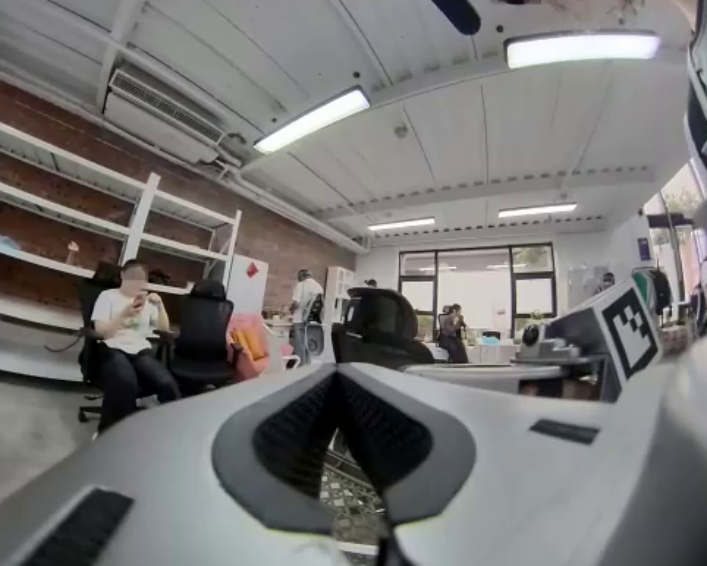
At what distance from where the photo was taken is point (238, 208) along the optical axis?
2568 mm

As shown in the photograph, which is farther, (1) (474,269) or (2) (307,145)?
(1) (474,269)

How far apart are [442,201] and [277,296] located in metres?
2.739

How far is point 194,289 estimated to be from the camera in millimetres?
1596

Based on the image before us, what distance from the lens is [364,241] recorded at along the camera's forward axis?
191.28 inches

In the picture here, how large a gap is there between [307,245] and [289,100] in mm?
2532

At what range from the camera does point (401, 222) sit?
11.009 feet

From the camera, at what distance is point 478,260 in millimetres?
4163

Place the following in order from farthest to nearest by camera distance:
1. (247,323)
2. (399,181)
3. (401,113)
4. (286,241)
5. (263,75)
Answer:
1. (286,241)
2. (399,181)
3. (247,323)
4. (401,113)
5. (263,75)

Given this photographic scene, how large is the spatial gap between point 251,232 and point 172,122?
1.690 metres

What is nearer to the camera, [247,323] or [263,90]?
[263,90]

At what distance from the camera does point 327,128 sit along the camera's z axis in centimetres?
182.3

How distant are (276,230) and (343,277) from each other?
1.675 metres

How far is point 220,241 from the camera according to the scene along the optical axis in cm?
216.7

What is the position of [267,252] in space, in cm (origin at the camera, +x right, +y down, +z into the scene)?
(-124.9, -43.0, 305.3)

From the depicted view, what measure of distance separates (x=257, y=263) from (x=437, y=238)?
3.549 metres

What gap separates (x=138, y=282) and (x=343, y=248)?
4.093 meters

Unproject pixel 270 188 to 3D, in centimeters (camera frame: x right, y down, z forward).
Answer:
(-126.4, -145.9, 306.1)

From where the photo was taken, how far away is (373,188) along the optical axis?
9.724 ft

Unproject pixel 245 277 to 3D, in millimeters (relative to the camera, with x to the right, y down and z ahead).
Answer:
(-1133, -38, 2169)

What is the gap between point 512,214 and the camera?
2562mm

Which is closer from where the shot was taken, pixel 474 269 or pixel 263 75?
pixel 263 75

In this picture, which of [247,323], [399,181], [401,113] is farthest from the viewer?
[399,181]
